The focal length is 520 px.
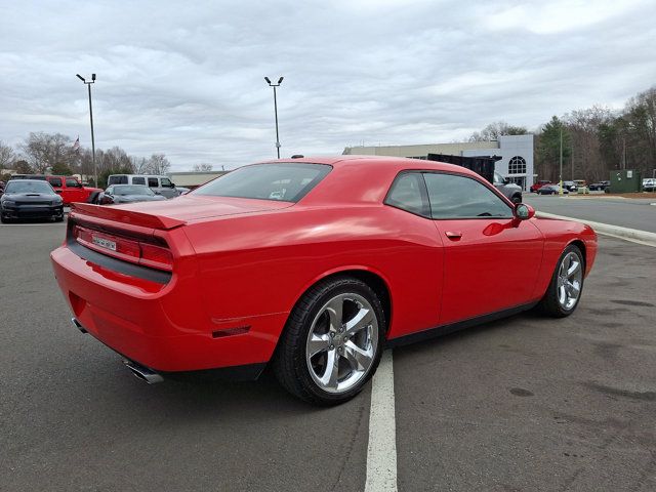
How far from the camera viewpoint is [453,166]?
422cm

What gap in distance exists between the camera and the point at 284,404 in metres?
3.17

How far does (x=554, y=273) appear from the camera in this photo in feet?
15.8

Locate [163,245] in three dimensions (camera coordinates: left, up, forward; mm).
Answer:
(833, 3, 2631)

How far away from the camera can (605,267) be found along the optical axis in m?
8.00

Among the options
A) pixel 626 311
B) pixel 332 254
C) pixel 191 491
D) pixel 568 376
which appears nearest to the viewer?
pixel 191 491

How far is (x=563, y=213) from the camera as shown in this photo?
1928 centimetres

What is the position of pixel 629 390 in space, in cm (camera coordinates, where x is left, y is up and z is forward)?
(-195, -93, 336)

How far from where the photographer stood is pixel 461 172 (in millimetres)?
4223

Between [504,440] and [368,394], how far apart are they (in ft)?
2.93

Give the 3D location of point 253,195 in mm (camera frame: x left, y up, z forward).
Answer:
(517, 353, 3613)

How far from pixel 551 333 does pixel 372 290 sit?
2.17 metres

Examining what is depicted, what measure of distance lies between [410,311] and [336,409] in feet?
2.72

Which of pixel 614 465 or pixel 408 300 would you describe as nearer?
pixel 614 465

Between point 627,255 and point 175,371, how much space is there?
29.1 ft

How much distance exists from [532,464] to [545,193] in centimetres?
7150

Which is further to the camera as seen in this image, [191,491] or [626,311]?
[626,311]

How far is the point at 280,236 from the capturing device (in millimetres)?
2840

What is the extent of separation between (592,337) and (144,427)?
12.0 feet

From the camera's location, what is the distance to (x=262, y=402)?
10.5 ft

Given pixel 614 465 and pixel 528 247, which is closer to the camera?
pixel 614 465

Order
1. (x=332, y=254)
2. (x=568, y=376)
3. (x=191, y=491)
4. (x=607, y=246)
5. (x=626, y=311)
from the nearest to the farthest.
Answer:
(x=191, y=491) → (x=332, y=254) → (x=568, y=376) → (x=626, y=311) → (x=607, y=246)

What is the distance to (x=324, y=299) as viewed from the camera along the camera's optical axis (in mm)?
2977
